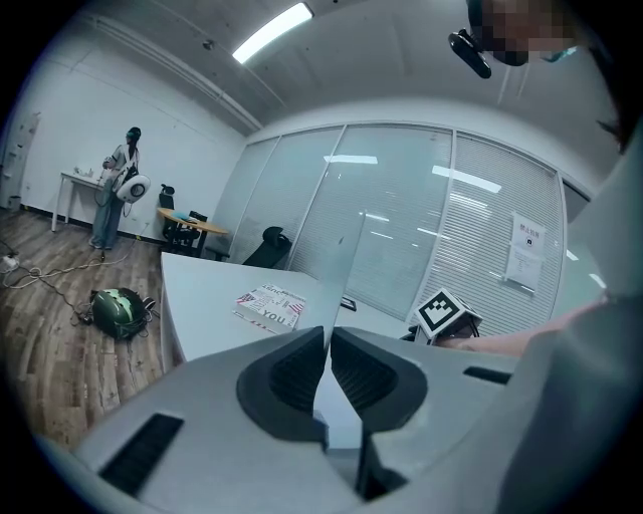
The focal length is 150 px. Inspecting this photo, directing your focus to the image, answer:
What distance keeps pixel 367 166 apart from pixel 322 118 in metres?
1.098

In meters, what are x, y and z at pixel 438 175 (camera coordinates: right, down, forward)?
(0.869, -0.600, 0.910)

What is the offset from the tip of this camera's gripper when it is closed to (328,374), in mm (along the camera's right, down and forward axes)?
(1, 208, 166)

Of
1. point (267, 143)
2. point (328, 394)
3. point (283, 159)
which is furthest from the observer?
point (267, 143)

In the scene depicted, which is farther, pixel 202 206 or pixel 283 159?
pixel 202 206

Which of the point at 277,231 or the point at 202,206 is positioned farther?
the point at 202,206

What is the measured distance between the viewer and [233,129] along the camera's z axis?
213.9 cm

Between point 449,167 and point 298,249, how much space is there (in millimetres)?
1440

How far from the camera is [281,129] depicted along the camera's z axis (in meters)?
1.909

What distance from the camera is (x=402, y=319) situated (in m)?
0.885

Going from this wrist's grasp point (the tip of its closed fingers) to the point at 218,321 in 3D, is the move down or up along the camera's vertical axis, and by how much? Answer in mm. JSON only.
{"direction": "down", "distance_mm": 104}

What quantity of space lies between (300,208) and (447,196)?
1.244 m

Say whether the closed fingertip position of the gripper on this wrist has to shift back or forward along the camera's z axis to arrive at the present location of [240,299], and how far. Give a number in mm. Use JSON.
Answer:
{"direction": "forward", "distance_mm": 260}

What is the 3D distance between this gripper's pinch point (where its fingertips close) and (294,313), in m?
0.353

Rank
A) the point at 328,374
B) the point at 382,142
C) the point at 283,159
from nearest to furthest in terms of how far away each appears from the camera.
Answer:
the point at 328,374 < the point at 382,142 < the point at 283,159

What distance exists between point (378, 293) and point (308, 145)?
5.801 feet

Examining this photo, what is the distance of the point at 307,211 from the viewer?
54.36 inches

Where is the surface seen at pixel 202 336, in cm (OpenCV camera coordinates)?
(-23.6, 16.1, 22.7)

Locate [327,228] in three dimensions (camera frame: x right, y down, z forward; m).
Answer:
(0.027, -0.219, 1.268)

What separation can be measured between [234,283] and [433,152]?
1.620m

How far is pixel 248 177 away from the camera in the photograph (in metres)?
2.037

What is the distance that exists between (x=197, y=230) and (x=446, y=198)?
289.1 cm

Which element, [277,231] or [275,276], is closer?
[275,276]

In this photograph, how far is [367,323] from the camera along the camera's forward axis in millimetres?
646

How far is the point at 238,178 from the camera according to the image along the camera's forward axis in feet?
7.180

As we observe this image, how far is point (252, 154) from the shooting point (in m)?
2.167

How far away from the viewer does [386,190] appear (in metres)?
1.086
